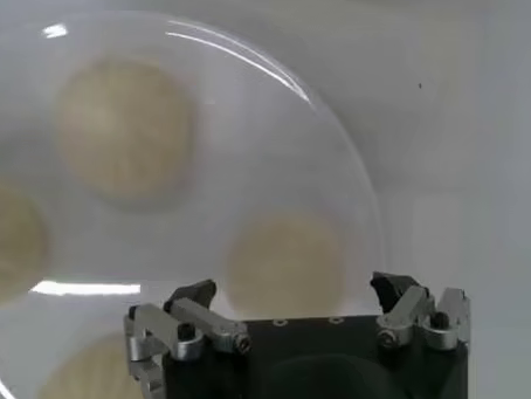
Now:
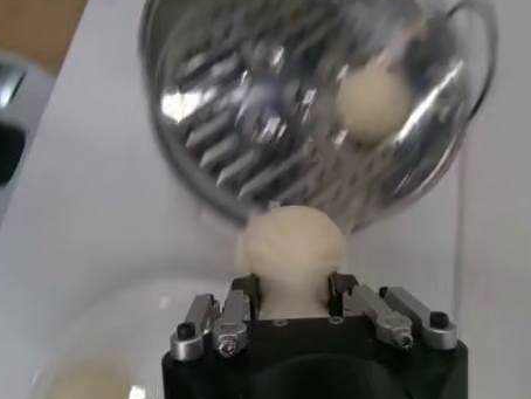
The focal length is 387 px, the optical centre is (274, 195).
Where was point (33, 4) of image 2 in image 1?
out of view
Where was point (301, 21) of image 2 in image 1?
out of view
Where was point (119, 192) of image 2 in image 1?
out of view
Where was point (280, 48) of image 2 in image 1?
out of view
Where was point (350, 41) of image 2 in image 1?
out of view
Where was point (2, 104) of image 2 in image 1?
out of view
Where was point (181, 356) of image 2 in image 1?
on the gripper
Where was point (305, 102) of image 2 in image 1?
out of view
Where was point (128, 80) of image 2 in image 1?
out of view
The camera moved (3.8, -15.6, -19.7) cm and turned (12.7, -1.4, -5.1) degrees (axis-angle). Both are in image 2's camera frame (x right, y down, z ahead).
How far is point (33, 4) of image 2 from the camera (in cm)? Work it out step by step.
Match in image 1: out of view, so can't triangulate
Depth by eye ≈ 125.4 cm
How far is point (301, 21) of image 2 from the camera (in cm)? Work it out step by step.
Match in image 1: out of view, so can't triangulate
Depth by eye ≈ 42.6 cm
